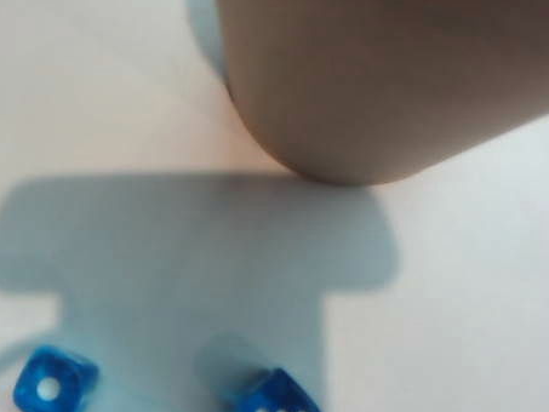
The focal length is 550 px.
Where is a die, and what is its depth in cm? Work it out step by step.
Position in the image: (57, 381)
Opposite edges: (22, 369), (86, 401)
Span in the image = √((86 − 22)² + (401 − 369)²) = 72 px
Physical span ≈ 1.3 cm
Distance from the camera = focal length × physical span / span in the image = 550 × 1.3 / 72 = 9.9 cm
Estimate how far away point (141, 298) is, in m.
0.11
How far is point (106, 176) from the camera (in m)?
0.12
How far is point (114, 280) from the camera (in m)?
0.11
